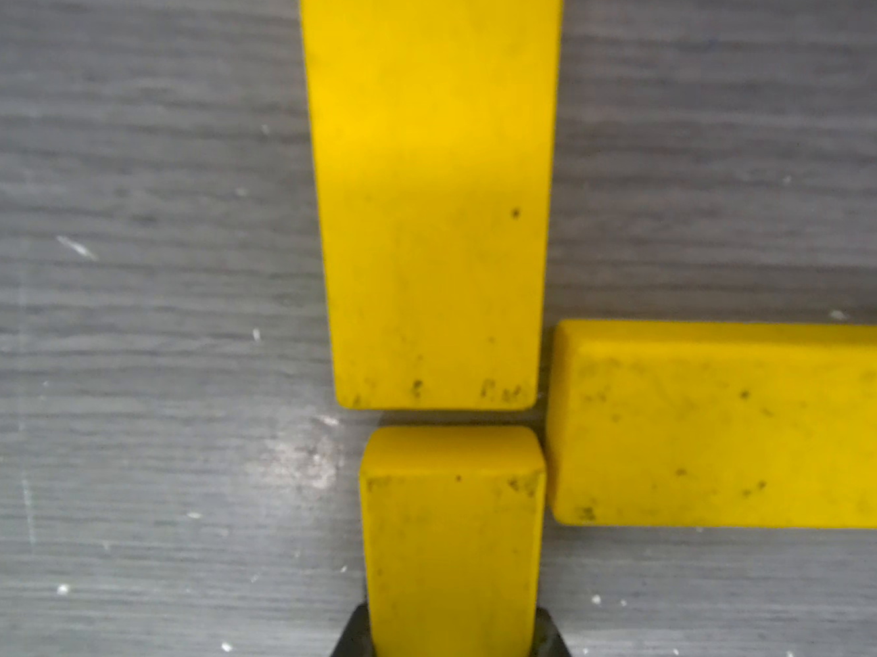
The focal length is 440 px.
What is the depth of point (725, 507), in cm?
7.2
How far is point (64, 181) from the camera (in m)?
0.066
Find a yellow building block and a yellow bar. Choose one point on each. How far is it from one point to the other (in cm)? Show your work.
Yellow building block: at (448, 483), depth ≈ 7.0 cm
Yellow bar: at (431, 56), depth ≈ 5.5 cm
Difference in the image plane ≈ 5.3 cm
Depth difference = 7.0 - 5.5 = 1.5 cm
Total distance = √(difference in the image plane² + depth difference²) = √(5.3² + 1.5²) = 5.5 cm
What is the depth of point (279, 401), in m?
0.079
